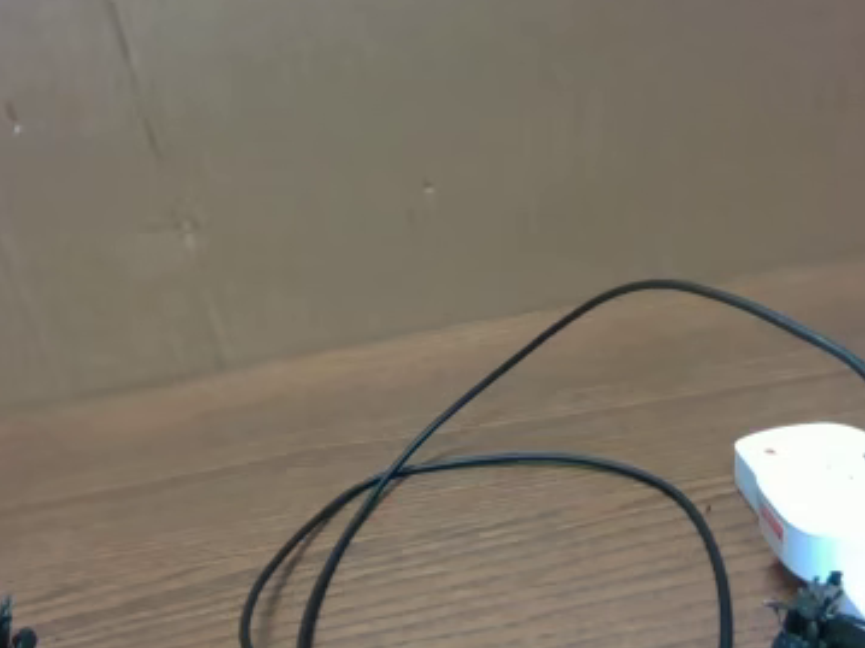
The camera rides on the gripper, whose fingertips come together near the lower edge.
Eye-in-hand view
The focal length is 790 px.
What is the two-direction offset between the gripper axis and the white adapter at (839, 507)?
6 in to the right, 4 in down
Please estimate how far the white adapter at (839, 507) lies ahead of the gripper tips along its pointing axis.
7 in
